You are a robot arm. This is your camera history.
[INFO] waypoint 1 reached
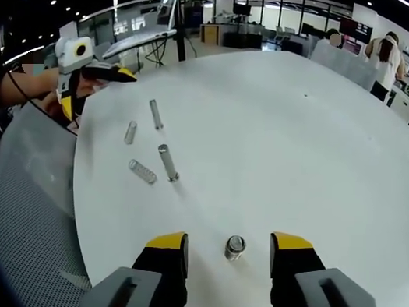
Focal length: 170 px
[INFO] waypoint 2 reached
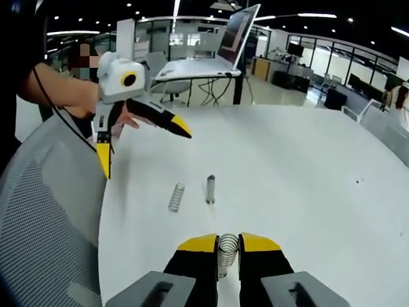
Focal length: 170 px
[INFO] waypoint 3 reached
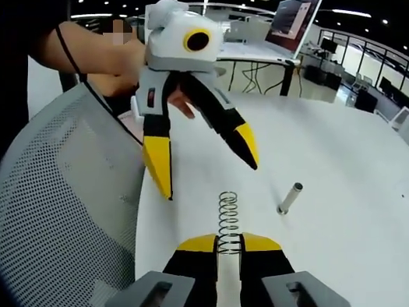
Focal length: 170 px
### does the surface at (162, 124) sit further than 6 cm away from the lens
yes

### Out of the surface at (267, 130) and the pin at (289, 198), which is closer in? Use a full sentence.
Of the surface at (267, 130) and the pin at (289, 198), the shallower in depth is the pin at (289, 198).

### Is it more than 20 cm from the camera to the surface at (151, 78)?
no

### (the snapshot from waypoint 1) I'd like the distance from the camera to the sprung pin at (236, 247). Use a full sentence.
Along the camera's viewing axis, the sprung pin at (236, 247) is 11.1 cm out.

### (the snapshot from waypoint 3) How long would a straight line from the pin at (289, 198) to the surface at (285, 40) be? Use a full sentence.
The real-world distance between the pin at (289, 198) and the surface at (285, 40) is approximately 50.1 cm.

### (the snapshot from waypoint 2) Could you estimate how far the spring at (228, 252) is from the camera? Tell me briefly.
The spring at (228, 252) is at a depth of 10.4 cm.

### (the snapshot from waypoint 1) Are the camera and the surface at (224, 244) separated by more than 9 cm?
yes

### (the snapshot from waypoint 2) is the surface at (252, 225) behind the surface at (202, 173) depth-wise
no

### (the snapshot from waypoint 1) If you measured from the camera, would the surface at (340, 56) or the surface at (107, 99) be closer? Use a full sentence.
Of the two, the surface at (340, 56) and the surface at (107, 99), the one nearest the camera is the surface at (107, 99).

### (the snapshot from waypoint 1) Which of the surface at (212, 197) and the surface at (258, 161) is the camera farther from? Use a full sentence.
Between the surface at (212, 197) and the surface at (258, 161), the greater distance from the camera belongs to the surface at (258, 161).

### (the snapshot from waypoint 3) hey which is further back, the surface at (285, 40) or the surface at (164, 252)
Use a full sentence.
Between the surface at (285, 40) and the surface at (164, 252), the greater distance from the camera belongs to the surface at (285, 40).

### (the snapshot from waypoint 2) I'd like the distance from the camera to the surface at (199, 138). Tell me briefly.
The camera depth at the surface at (199, 138) is 43.0 cm.

